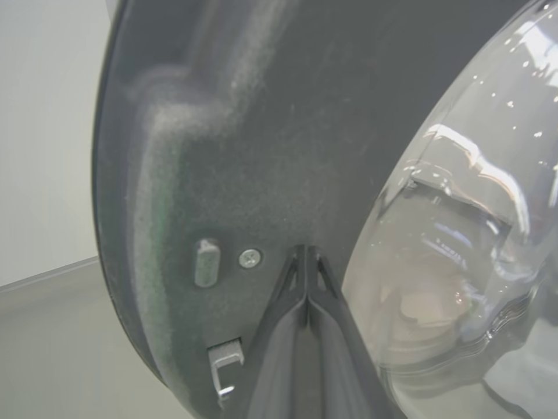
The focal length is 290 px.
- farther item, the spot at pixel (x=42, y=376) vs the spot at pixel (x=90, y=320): The spot at pixel (x=90, y=320).
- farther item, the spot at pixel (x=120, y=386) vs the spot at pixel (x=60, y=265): The spot at pixel (x=60, y=265).
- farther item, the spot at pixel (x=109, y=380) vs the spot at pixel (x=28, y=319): The spot at pixel (x=28, y=319).
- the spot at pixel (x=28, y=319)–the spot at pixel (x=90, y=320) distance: 126 mm.
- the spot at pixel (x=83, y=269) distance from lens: 652 mm.
